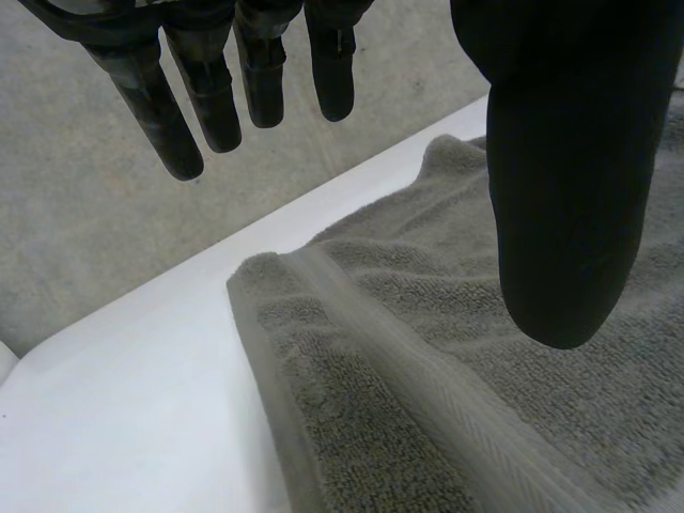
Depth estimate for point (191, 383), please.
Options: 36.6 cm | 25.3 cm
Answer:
36.6 cm
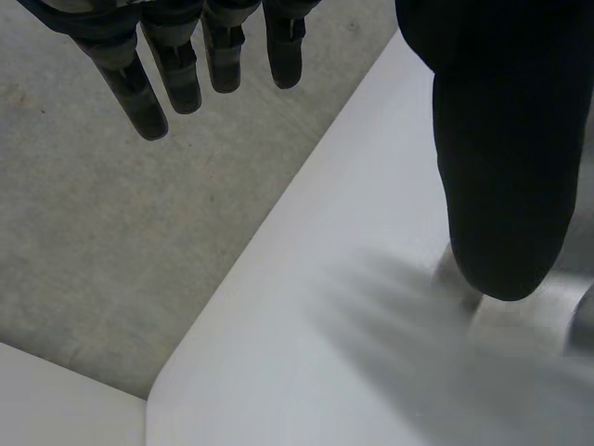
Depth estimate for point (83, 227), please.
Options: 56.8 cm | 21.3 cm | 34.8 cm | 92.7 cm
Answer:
56.8 cm
